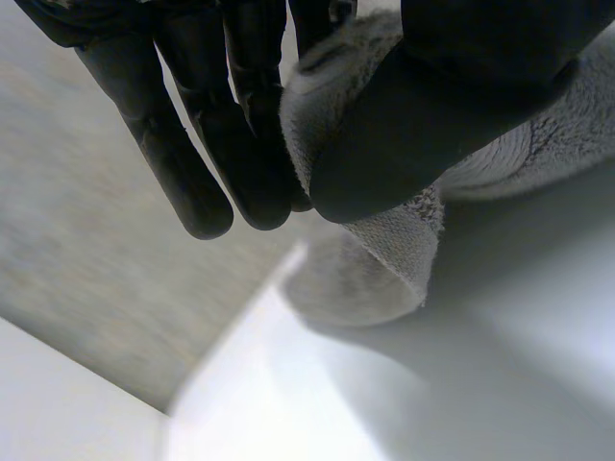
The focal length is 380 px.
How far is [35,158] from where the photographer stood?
507 mm

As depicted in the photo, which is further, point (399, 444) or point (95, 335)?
point (95, 335)

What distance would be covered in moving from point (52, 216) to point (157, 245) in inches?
5.63

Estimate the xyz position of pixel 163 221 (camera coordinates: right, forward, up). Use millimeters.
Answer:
(-215, 560, 18)

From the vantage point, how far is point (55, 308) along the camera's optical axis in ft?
1.75

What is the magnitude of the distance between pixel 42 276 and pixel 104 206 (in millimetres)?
129

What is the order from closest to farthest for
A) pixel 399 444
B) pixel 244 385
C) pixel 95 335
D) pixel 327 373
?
pixel 399 444 < pixel 327 373 < pixel 244 385 < pixel 95 335

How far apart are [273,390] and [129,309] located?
313 mm

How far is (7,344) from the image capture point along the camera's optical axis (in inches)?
18.58

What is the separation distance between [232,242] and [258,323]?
14.3 cm

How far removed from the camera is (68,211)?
1.722 ft

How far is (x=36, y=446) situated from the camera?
14.67 inches

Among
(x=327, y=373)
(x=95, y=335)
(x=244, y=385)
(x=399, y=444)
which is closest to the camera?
(x=399, y=444)

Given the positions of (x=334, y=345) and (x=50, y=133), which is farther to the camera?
(x=50, y=133)

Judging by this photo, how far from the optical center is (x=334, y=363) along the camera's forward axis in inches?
12.13

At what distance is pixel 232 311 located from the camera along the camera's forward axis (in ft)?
1.97

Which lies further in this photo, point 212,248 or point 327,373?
point 212,248

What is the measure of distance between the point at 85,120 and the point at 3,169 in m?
0.12

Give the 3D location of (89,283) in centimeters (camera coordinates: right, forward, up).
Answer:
(-31.6, 54.2, -7.3)

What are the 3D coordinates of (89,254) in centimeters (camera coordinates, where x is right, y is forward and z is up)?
(-31.4, 53.8, -3.1)

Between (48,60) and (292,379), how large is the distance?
51.7 centimetres

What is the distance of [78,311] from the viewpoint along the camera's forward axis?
0.54 metres

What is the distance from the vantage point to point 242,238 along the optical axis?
59.4 centimetres
